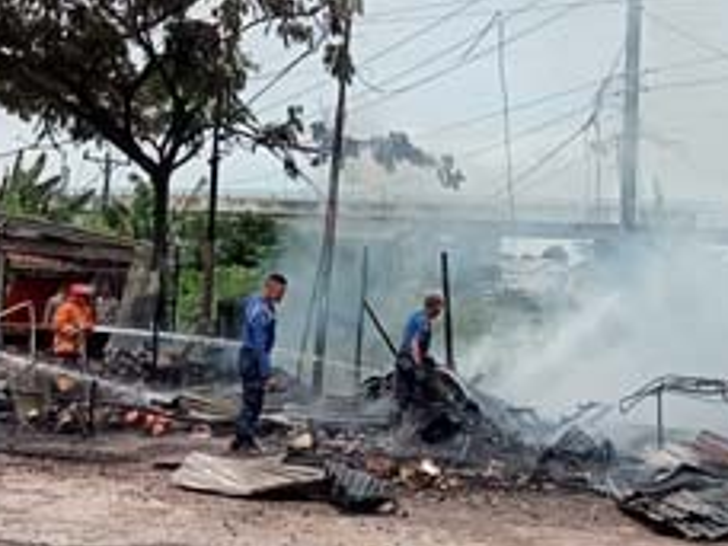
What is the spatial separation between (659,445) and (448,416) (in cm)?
176

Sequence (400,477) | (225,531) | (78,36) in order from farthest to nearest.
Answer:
1. (78,36)
2. (400,477)
3. (225,531)

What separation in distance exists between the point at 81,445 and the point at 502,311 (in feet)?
32.4

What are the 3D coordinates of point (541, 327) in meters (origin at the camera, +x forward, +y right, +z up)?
(21.17, 2.46, -0.75)

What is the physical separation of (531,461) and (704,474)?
4.99ft

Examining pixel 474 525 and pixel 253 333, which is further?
pixel 253 333

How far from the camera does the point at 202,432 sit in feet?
46.7

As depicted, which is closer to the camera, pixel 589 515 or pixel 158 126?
pixel 589 515

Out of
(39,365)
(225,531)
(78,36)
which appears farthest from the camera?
(78,36)

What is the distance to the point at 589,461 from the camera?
1222 centimetres

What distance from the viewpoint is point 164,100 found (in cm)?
2589

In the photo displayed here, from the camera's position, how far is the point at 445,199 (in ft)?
86.7

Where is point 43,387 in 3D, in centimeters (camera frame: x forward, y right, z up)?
(1463, -310, -111)

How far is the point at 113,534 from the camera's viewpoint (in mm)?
8942

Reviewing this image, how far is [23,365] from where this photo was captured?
15.0 metres

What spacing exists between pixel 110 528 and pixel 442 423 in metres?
4.34

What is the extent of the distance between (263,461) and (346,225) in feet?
51.2

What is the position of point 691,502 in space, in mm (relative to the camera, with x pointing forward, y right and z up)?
(10065, 2152, -1513)

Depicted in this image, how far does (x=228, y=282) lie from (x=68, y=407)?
14570 mm

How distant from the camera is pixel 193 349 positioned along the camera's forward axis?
1888cm

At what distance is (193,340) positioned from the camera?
59.0 feet

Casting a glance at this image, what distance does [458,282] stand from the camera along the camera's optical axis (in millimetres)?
23963

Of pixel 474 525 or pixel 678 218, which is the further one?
pixel 678 218
